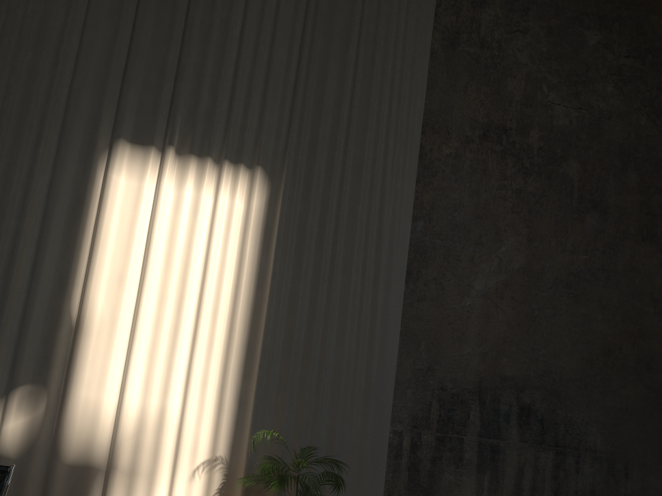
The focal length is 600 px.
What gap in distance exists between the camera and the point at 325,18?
26.1 ft

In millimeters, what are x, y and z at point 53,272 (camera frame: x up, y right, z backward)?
(-264, -3009, -6514)

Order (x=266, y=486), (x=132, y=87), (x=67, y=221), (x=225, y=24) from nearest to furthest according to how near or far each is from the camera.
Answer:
(x=266, y=486) → (x=67, y=221) → (x=132, y=87) → (x=225, y=24)

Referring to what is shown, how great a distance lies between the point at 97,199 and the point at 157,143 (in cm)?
94

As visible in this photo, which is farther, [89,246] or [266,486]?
[89,246]

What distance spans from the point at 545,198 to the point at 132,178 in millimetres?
5192

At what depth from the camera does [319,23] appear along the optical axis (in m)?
7.91

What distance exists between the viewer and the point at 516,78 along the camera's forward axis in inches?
333

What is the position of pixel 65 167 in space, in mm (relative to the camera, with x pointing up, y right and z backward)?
(886, -2943, -6808)

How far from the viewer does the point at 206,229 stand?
701 cm

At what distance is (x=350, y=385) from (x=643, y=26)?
264 inches

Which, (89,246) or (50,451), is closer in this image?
(50,451)

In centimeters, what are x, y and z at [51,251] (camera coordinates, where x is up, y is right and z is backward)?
(-4, -303, -655)

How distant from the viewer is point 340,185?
7415 mm

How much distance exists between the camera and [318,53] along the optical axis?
7.82 m

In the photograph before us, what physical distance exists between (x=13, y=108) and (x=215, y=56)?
2.36 metres

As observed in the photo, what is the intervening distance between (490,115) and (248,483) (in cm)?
559

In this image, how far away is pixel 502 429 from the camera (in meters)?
7.15

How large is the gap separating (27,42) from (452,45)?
17.1ft

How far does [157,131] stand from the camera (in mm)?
7136

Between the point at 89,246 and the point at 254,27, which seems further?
the point at 254,27

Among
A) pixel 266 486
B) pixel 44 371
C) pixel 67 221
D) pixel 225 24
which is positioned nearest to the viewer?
pixel 266 486

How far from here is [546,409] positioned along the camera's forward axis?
24.0 feet
